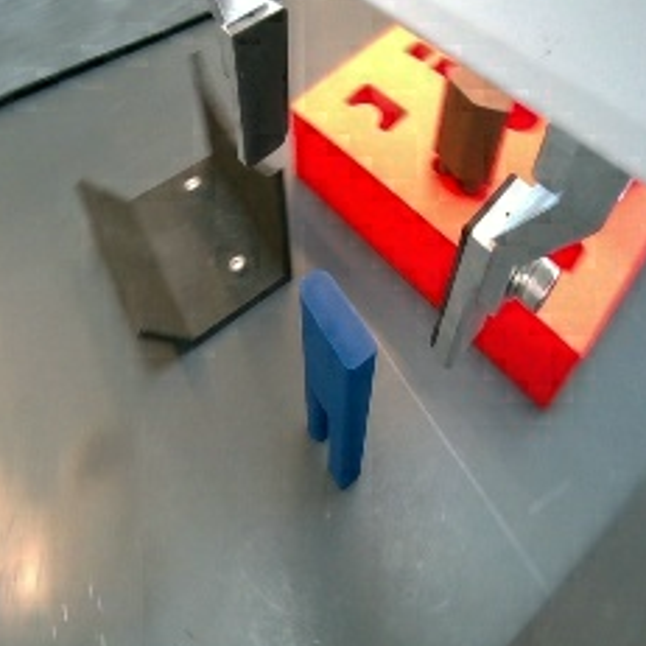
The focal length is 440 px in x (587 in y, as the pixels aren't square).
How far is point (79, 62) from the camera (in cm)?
43.1
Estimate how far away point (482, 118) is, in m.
0.241
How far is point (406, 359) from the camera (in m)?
0.284
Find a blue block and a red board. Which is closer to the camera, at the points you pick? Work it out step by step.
Blue block: at (339, 353), depth ~ 16.9 cm
Red board: at (364, 135), depth ~ 30.5 cm
Compare the depths: 16.9 < 30.5
Closer: blue block
